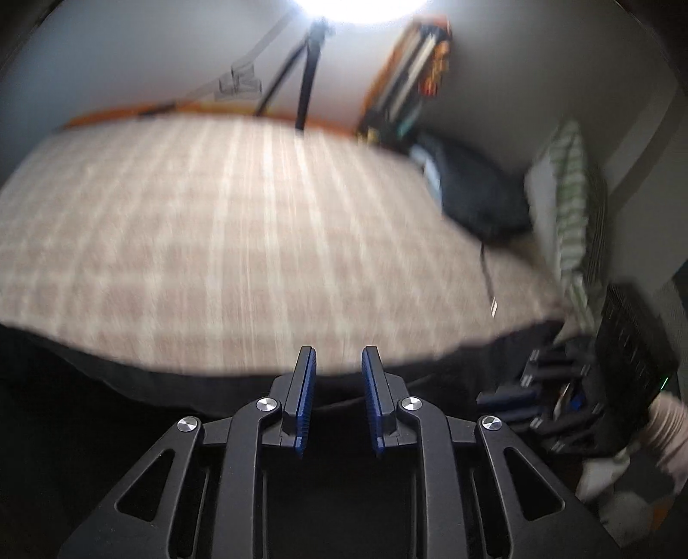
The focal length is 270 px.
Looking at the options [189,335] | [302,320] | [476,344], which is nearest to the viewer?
[189,335]

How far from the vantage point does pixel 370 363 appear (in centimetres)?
10.5

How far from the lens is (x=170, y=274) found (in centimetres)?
15.8

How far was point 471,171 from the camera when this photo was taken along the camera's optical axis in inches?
16.75

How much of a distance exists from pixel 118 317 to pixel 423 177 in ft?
1.622

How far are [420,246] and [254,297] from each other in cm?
20.3

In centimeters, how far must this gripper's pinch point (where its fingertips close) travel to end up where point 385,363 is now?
6.8

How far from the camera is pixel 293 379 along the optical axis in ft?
0.300

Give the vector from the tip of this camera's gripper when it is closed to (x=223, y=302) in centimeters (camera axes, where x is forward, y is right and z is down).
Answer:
(3.4, -7.7, -2.3)

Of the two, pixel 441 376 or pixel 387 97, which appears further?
pixel 387 97

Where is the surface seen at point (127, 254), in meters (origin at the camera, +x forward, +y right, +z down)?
(0.149, -0.159, -0.023)

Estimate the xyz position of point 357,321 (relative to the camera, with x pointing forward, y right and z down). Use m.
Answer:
(0.199, 0.013, 0.027)

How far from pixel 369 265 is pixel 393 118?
0.342 m

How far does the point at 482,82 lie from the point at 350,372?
0.652 m

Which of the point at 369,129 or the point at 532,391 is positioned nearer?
the point at 532,391

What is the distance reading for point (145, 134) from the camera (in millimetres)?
232

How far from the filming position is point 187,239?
0.179 m

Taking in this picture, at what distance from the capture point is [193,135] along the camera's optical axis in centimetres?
26.3

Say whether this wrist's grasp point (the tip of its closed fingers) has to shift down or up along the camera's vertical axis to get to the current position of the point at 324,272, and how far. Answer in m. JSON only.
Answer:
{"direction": "up", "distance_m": 0.045}

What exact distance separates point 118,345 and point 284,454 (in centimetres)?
13.2

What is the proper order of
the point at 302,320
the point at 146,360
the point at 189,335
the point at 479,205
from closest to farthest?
the point at 146,360 → the point at 189,335 → the point at 302,320 → the point at 479,205

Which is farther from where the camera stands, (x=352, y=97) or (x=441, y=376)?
(x=352, y=97)

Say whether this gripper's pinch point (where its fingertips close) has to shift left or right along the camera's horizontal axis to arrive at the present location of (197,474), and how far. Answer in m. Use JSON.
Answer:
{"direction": "left", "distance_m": 0.039}

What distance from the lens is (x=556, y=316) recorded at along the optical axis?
38.4 centimetres

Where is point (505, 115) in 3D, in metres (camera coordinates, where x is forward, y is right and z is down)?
(0.476, 0.423, -0.439)

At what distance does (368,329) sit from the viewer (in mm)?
197

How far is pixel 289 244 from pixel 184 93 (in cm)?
36.5
